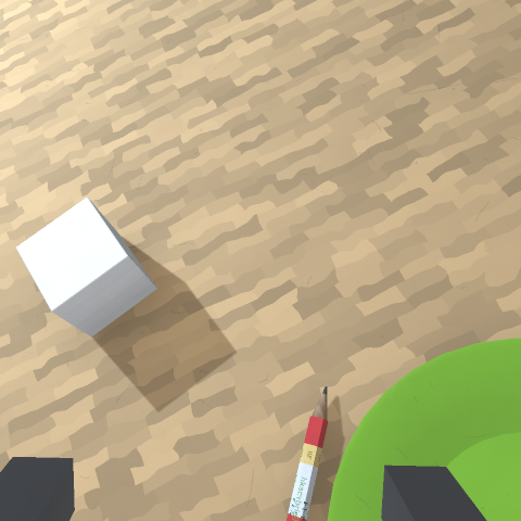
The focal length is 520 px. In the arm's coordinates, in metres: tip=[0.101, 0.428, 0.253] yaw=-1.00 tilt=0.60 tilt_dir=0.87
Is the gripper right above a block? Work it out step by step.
Block: pixel (85, 268)
Going straight down, the gripper lands at: (299, 491)
Offset right in the picture ≈ -0.113 m
Offset up in the picture ≈ 0.113 m
Picture right, in the arm's axes = (cos(yaw), sin(yaw)) = (cos(-1.00), sin(-1.00)) = (0.540, -0.841)
Picture up, in the arm's axes = (-sin(yaw), cos(yaw)) = (0.841, 0.540)
Move = offset right · picture right + offset up · picture up = -0.113 · (0.540, -0.841) + 0.113 · (0.841, 0.540) = (0.034, 0.156) m
New position = tip + move = (0.101, 0.428) + (0.034, 0.156) = (0.135, 0.584) m
Length of the move = √(0.034² + 0.156²) = 0.160 m
Lined up (within 0.02 m)? 0.160 ≥ 0.02, so no
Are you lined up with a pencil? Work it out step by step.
Pencil: pixel (309, 461)
Going straight down, the gripper lands at: (299, 491)
Offset right in the picture ≈ 0.006 m
Offset up in the picture ≈ 0.014 m
Picture right, in the arm's axes = (cos(yaw), sin(yaw)) = (cos(-1.00), sin(-1.00)) = (0.540, -0.841)
Picture up, in the arm's axes = (-sin(yaw), cos(yaw)) = (0.841, 0.540)
Move = offset right · picture right + offset up · picture up = 0.006 · (0.540, -0.841) + 0.014 · (0.841, 0.540) = (0.015, 0.003) m
New position = tip + move = (0.101, 0.428) + (0.015, 0.003) = (0.116, 0.431) m
Length of the move = √(0.015² + 0.003²) = 0.015 m
Lined up (within 0.02 m)? 0.015 < 0.02, so yes
